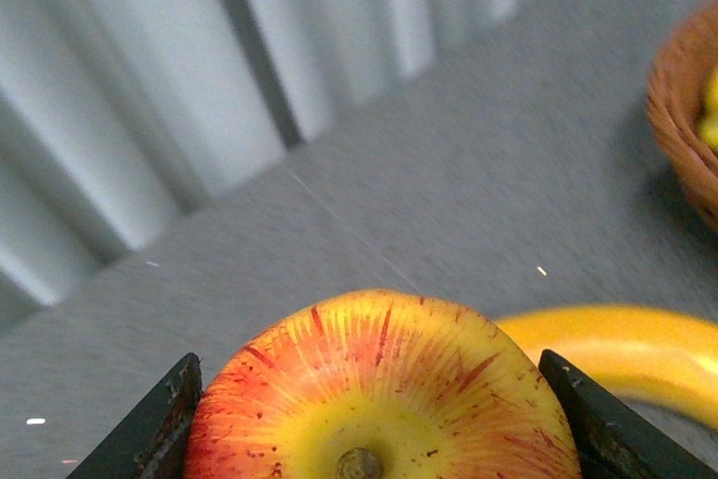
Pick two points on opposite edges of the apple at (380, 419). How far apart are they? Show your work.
True size ≈ 5.7 cm
Opposite edges: (194, 419), (564, 419)
Apparent size = 564 - 194 = 370 px
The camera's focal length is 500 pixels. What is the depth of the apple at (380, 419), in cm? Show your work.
Distance from the camera = focal length × true size / apparent size = 500 × 5.7 / 370 = 7.7 cm
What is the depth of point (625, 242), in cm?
29.1
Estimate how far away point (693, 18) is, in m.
0.286
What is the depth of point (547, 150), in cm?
36.1
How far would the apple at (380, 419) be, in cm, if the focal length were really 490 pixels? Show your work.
Distance from the camera = focal length × true size / apparent size = 490 × 5.7 / 370 = 7.5 cm
